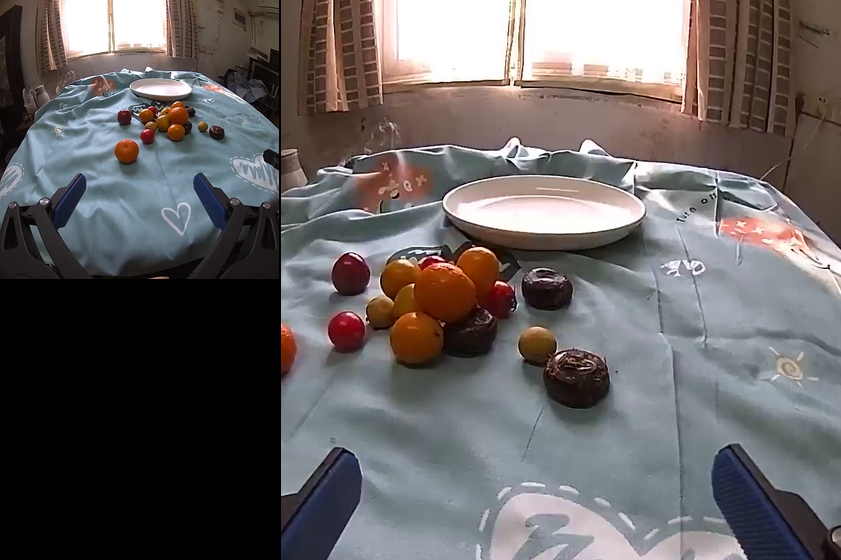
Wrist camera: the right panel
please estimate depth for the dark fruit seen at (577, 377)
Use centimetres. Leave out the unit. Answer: 26.6
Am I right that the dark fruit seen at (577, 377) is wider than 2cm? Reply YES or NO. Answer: YES.
